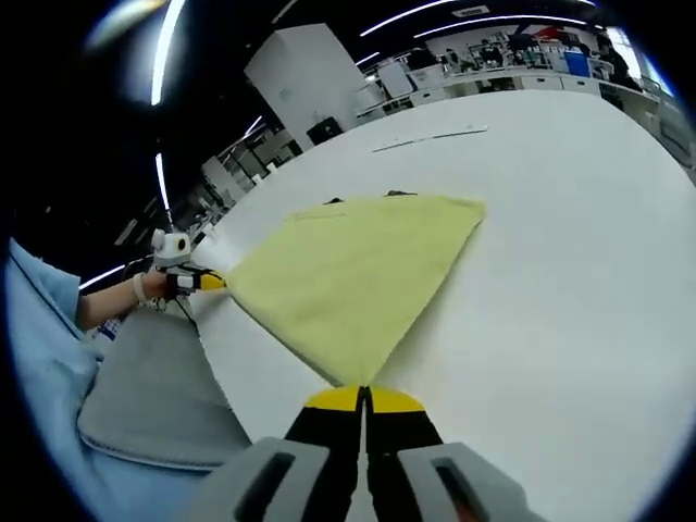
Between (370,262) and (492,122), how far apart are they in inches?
16.56

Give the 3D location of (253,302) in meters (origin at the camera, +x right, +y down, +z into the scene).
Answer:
(-0.135, 0.032, 0.268)

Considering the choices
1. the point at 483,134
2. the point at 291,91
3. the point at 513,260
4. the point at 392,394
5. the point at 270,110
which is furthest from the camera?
the point at 270,110

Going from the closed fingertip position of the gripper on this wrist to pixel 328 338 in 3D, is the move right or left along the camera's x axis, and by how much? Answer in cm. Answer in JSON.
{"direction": "left", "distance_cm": 3.5}

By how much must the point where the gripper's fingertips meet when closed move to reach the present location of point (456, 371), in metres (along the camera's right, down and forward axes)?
(0.043, -0.003, -0.014)

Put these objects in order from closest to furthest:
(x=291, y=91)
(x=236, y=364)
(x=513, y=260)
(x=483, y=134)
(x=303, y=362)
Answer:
(x=513, y=260) → (x=303, y=362) → (x=236, y=364) → (x=483, y=134) → (x=291, y=91)

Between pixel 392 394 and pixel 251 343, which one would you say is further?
pixel 251 343

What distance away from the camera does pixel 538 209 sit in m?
0.15

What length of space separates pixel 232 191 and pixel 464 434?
6187 millimetres

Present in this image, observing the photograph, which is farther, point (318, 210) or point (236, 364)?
point (318, 210)

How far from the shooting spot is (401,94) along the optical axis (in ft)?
5.89

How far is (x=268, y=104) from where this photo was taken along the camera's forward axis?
8.167ft

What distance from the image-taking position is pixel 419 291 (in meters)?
0.16

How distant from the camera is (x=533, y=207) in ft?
0.51

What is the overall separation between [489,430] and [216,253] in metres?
0.79

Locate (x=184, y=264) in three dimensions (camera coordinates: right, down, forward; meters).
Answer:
(-0.355, -0.026, 0.364)

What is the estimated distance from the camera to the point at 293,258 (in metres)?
0.29

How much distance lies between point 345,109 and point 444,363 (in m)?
3.07

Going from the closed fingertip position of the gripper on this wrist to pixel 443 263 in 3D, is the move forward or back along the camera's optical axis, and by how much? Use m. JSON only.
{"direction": "forward", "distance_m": 0.035}

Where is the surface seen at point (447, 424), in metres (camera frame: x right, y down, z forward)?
(0.045, 0.076, 0.095)

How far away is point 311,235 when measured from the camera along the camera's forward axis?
311 millimetres

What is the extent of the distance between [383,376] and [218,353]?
23.1cm

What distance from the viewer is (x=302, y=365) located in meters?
0.17

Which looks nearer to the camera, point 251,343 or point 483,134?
point 251,343

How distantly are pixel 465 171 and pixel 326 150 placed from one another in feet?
2.81

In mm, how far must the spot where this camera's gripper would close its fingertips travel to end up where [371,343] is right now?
23

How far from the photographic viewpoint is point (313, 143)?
2.53 meters
